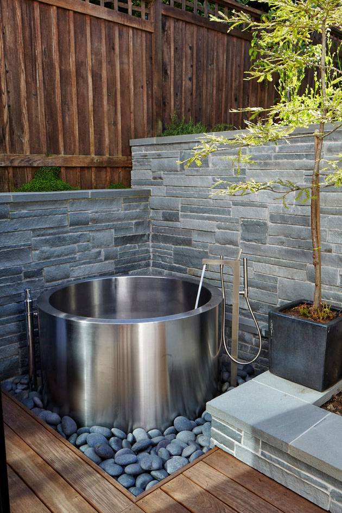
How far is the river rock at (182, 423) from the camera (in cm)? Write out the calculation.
Endpoints: (173, 424), (192, 424)
Real size ≈ 10.1 cm
Apparent size = 192 − 173 = 19 px
Focal length ≈ 430 px
Distance from the camera = focal length × real size ÷ apparent size = 430 × 10.1 ÷ 19 = 228.6 cm
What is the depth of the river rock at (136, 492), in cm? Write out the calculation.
Endpoints: (128, 489), (144, 489)
Real size ≈ 6.9 cm
Apparent size = 144 − 128 = 16 px
Distance from the camera = focal length × real size ÷ apparent size = 430 × 6.9 ÷ 16 = 185.4 cm
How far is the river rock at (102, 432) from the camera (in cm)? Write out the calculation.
Endpoints: (90, 428), (112, 435)
Real size ≈ 12.4 cm
Apparent size = √((112 − 90)² + (435 − 428)²) = 23 px
Distance from the camera = focal length × real size ÷ apparent size = 430 × 12.4 ÷ 23 = 231.8 cm
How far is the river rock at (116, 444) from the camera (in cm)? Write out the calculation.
Endpoints: (111, 437), (120, 449)
Real size ≈ 7.5 cm
Apparent size = √((120 − 111)² + (449 − 437)²) = 15 px
Distance from the camera = focal length × real size ÷ apparent size = 430 × 7.5 ÷ 15 = 215.0 cm
